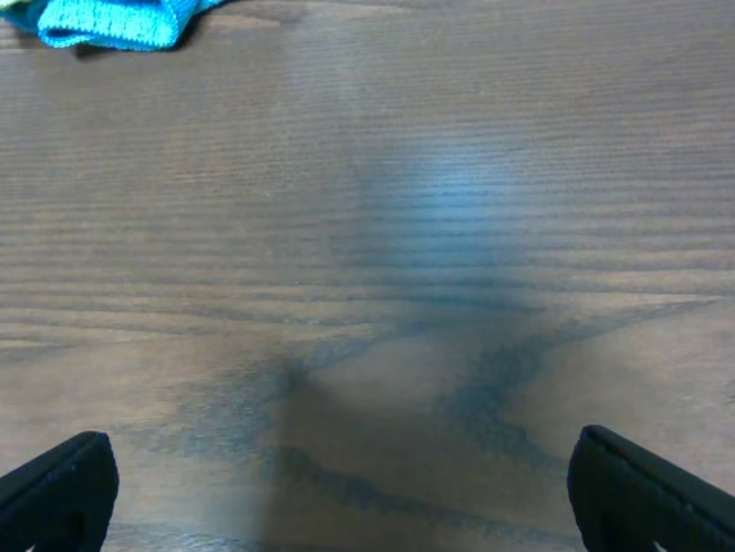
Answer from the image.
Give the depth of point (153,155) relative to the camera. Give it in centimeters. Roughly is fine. ~24 cm
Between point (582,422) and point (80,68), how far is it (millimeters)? ~301 mm
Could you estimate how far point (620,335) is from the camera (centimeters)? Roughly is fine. ~19 cm
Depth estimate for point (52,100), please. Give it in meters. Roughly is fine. ~0.26 m
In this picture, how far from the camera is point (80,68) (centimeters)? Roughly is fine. ~26 cm
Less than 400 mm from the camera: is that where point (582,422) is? yes
